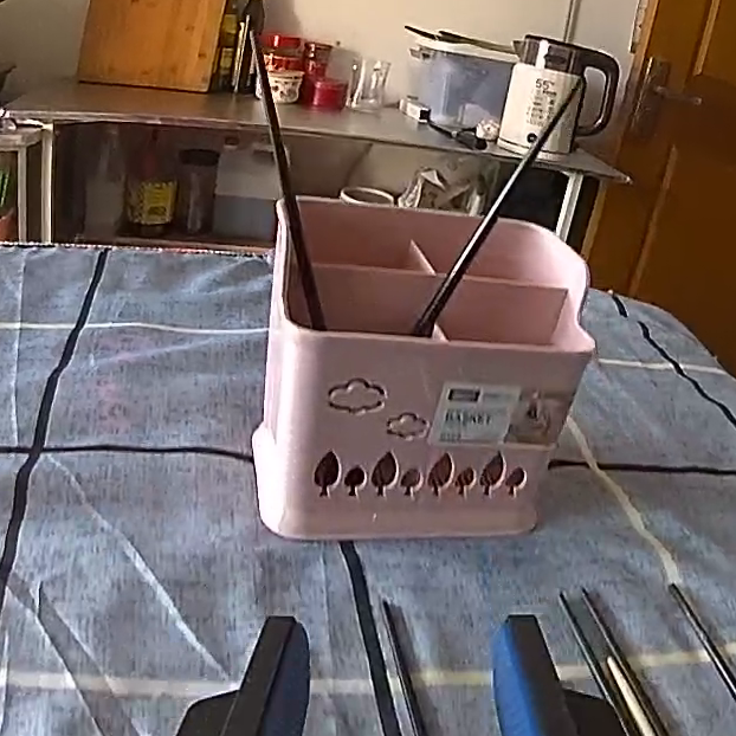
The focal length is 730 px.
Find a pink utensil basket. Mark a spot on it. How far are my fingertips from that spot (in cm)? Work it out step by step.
Where the fingertips would meet: pixel (405, 638), depth ≈ 13.1 cm
Pink utensil basket: pixel (386, 434), depth ≈ 33.3 cm
Forward = object depth − fingertip depth = 33.3 − 13.1 = 20.2 cm
Right of the fingertips ≈ -0.9 cm
Down from the fingertips ≈ -4.1 cm
Distance = √(forward² + right² + down²) = √(20.2² + (-0.9)² + (-4.1)²) = 20.6 cm
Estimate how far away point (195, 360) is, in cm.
46.1
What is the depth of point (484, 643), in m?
0.313
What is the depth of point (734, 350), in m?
1.822
